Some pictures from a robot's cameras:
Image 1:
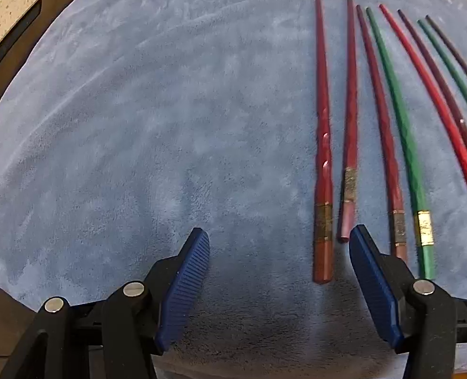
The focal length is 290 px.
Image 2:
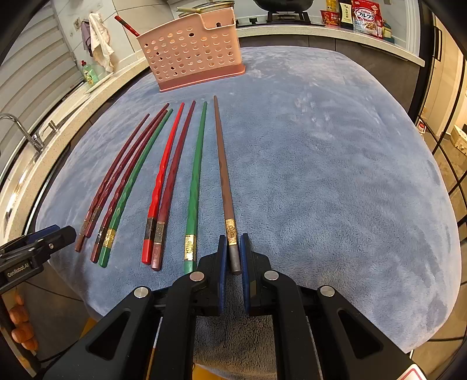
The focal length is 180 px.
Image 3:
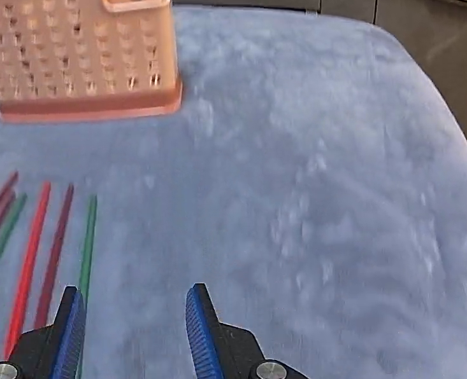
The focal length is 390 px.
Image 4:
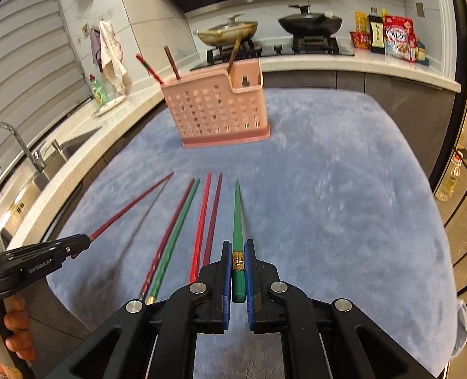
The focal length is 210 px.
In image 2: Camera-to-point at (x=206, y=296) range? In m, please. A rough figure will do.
Judging by eye, the point at (x=206, y=296) is 0.07 m from the camera.
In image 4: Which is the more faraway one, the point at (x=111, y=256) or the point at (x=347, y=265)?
Of the point at (x=111, y=256) and the point at (x=347, y=265), the one sitting further away is the point at (x=111, y=256).
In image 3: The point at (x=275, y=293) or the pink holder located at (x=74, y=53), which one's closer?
Out of the pink holder located at (x=74, y=53) and the point at (x=275, y=293), closest to the camera is the point at (x=275, y=293).
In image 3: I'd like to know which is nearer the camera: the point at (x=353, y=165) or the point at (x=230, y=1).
Of the point at (x=353, y=165) and the point at (x=230, y=1), the one in front from the camera's view is the point at (x=353, y=165).
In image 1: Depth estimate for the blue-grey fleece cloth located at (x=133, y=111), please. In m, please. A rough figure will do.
From the lens, the blue-grey fleece cloth located at (x=133, y=111) is about 0.17 m away.
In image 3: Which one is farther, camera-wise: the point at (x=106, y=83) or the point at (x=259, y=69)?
Of the two, the point at (x=106, y=83) and the point at (x=259, y=69), the farther is the point at (x=259, y=69).
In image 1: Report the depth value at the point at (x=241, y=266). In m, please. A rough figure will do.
The depth of the point at (x=241, y=266) is 0.14 m.
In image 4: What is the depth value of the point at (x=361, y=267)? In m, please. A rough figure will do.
The camera sees the point at (x=361, y=267) at a depth of 0.18 m.
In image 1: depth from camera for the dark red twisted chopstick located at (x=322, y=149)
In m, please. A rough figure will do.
The z-distance from the camera to the dark red twisted chopstick located at (x=322, y=149) is 0.15 m.
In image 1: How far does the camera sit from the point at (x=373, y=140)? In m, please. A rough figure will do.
Measured from the camera, the point at (x=373, y=140) is 0.16 m away.
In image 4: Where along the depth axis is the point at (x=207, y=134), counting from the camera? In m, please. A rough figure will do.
The z-distance from the camera to the point at (x=207, y=134) is 0.40 m.
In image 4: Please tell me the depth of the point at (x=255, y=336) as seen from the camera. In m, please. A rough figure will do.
The point at (x=255, y=336) lies at roughly 0.16 m from the camera.
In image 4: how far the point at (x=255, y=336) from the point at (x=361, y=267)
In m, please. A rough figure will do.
From the point at (x=255, y=336) to the point at (x=361, y=267) it is 0.13 m.
